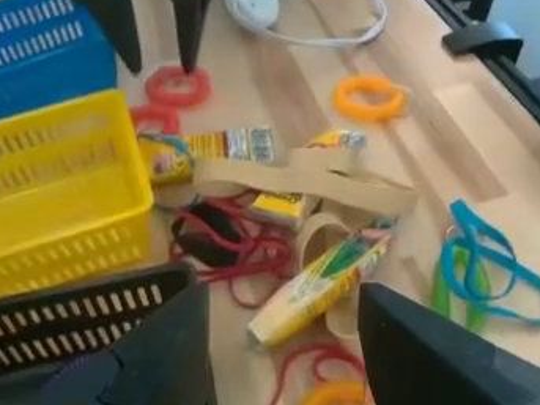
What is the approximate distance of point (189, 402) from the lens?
8.2 cm

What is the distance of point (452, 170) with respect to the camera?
13.82 inches

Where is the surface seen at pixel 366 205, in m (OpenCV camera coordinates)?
(0.055, 0.002, 0.300)

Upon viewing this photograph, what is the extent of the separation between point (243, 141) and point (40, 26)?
0.23 metres

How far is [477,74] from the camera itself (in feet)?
1.36

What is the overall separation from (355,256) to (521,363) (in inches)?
7.72

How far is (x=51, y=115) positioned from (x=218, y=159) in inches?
4.60

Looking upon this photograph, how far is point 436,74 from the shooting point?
41.7cm

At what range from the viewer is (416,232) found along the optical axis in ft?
1.05

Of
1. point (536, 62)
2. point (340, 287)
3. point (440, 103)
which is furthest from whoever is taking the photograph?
point (536, 62)

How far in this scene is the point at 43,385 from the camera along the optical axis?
262mm

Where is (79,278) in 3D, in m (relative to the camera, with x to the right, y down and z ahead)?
(-0.111, 0.044, 0.291)

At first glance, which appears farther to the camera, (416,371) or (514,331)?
(514,331)

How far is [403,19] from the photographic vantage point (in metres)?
0.47

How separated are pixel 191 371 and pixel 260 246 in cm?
22.0

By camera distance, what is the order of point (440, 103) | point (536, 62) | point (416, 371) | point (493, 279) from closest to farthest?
point (416, 371) < point (493, 279) < point (440, 103) < point (536, 62)

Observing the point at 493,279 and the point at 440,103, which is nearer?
the point at 493,279

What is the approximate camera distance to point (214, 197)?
31.6cm

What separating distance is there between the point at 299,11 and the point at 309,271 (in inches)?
12.22

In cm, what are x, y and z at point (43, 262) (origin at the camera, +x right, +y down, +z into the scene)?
(-12.3, 3.2, 26.8)

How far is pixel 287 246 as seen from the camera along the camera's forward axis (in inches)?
11.80

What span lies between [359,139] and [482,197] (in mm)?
87

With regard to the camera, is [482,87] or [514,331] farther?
[482,87]
